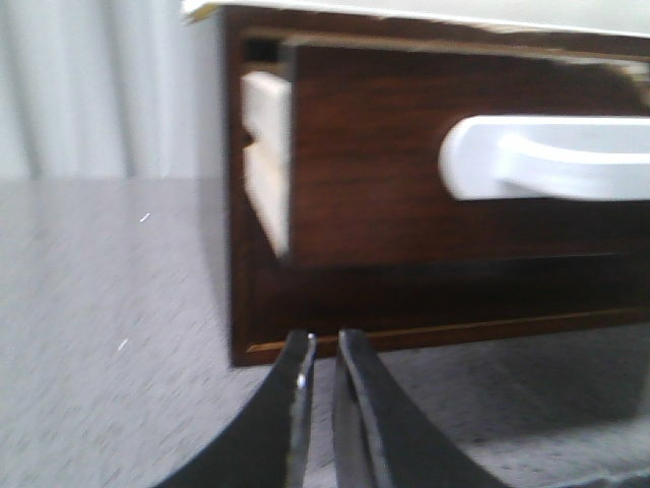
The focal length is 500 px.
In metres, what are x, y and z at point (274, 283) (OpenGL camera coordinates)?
(-0.030, -0.035, -0.292)

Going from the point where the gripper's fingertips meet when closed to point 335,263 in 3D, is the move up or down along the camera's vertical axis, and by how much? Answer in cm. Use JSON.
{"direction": "up", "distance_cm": 1.9}

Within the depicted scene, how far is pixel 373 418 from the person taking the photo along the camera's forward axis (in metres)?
0.077

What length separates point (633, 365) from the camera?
33.5 cm

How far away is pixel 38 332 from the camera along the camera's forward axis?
0.330m

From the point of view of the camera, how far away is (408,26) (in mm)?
267

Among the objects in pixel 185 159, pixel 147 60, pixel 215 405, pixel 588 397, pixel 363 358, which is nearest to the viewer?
pixel 363 358

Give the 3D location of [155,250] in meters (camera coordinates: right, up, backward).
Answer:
(-0.160, -0.025, -0.475)

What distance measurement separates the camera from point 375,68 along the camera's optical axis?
156 mm

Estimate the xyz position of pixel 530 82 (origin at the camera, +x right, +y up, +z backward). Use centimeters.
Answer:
(7.1, 4.8, -17.4)

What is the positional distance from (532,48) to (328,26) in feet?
0.411

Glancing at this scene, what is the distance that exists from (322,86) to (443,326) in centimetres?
22.8

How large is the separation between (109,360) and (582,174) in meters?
0.277

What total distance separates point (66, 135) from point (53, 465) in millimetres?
557

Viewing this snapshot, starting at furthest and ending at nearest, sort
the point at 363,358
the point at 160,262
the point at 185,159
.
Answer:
the point at 185,159 → the point at 160,262 → the point at 363,358

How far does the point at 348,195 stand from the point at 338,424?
0.083 meters

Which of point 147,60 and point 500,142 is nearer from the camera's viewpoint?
point 500,142

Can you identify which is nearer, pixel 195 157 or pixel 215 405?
pixel 215 405

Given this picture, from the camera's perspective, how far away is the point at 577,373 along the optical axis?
0.322 metres

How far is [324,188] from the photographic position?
0.536 feet

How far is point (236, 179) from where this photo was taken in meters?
0.267

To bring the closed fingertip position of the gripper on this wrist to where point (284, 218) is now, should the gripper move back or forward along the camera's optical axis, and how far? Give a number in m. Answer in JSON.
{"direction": "forward", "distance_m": 0.048}

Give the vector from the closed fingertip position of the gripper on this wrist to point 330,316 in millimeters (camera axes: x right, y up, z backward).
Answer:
(4, -24, -193)

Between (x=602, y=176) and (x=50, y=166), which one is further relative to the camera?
(x=50, y=166)

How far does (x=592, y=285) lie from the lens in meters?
0.361

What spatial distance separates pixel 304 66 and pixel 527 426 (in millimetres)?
229

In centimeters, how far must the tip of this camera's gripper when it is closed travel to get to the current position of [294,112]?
7.7
